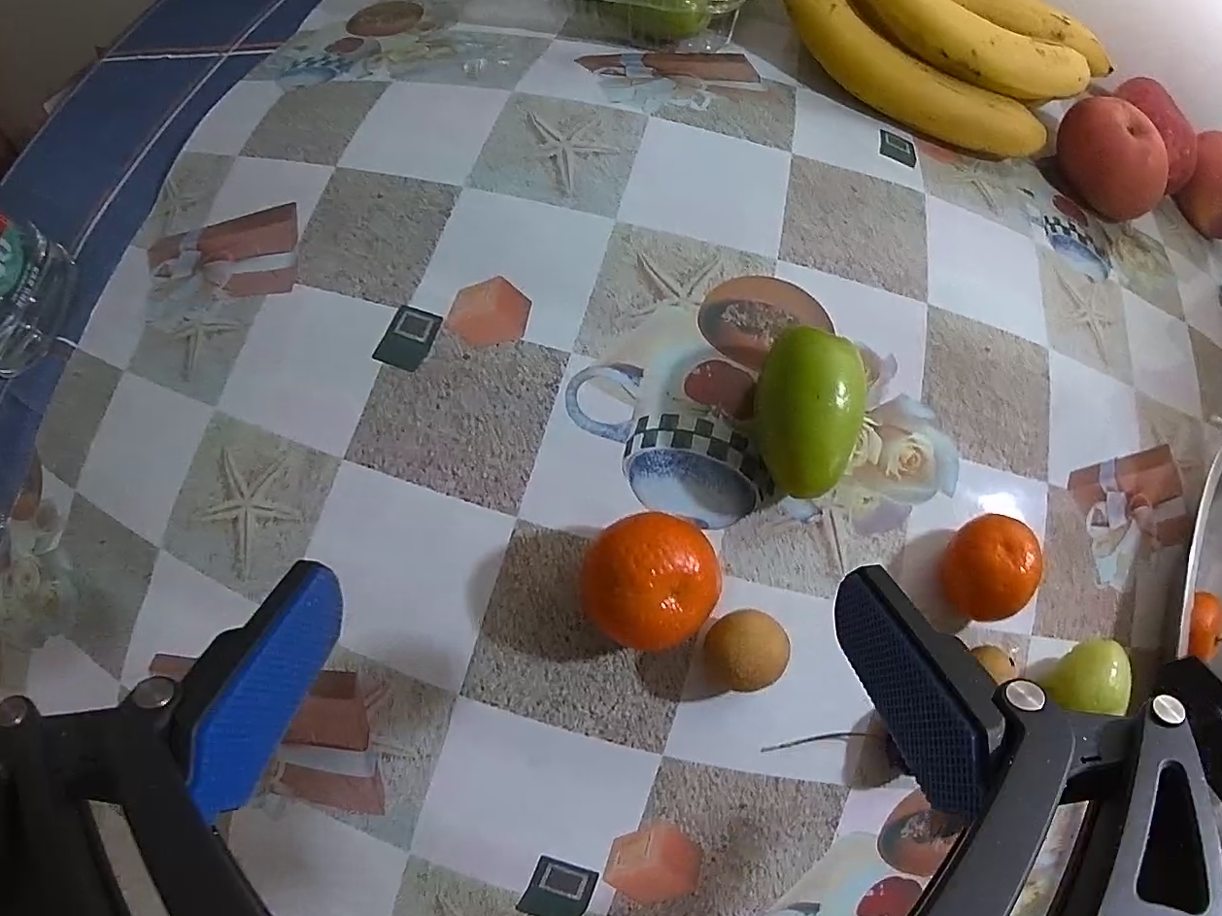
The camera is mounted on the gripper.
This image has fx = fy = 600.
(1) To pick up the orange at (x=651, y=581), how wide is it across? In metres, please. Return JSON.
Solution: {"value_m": 0.039}
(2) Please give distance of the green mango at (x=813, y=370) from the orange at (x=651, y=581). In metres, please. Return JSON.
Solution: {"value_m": 0.079}
